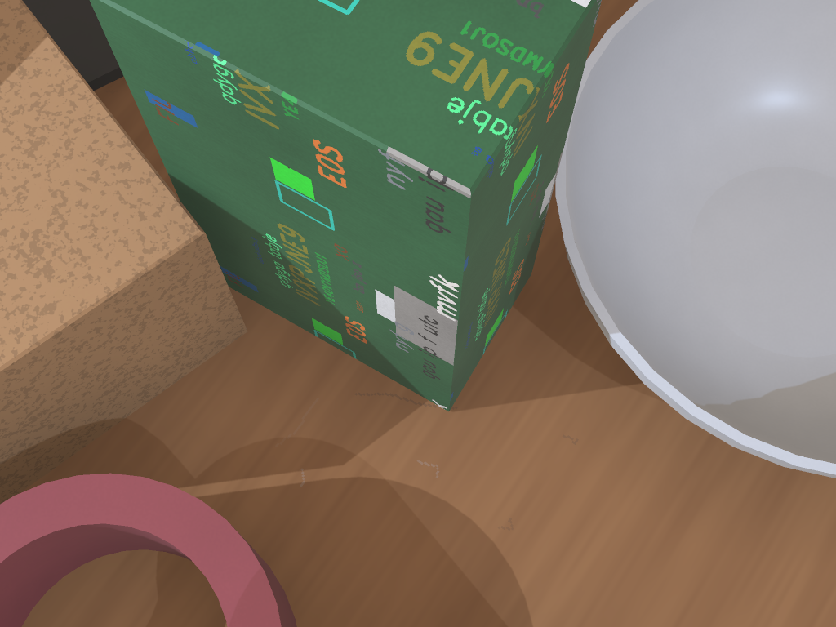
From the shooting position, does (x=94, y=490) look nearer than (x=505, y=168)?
No

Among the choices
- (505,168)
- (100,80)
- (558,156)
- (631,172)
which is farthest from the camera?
(100,80)

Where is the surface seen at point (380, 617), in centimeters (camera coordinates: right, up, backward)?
(-1.2, -9.4, -33.8)

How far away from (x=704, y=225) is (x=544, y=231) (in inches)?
2.19

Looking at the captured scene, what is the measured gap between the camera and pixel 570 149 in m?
0.34

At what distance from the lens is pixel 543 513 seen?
0.35 metres

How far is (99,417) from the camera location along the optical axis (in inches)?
13.57

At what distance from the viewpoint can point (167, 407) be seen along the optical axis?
14.22 inches

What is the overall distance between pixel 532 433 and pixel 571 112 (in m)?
0.12

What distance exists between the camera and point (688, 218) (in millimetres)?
381

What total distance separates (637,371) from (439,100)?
124 mm

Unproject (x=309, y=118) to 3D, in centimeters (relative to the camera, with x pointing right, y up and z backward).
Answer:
(-2.2, 4.0, -22.2)

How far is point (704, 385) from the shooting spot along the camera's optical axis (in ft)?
1.14

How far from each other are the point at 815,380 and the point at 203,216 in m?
0.20

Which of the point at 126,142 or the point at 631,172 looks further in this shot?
the point at 631,172

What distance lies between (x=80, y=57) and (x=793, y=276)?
0.871ft

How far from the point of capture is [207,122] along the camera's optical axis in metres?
0.25

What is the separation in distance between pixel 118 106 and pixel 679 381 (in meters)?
0.22

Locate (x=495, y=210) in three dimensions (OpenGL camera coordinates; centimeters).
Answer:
(1.7, 2.3, -24.5)

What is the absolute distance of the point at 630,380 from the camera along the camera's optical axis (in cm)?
36.5

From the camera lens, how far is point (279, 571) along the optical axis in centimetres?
34.2

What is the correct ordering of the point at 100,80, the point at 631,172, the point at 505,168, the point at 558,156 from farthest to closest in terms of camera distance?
the point at 100,80 > the point at 631,172 > the point at 558,156 > the point at 505,168

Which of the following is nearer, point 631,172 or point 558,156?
point 558,156
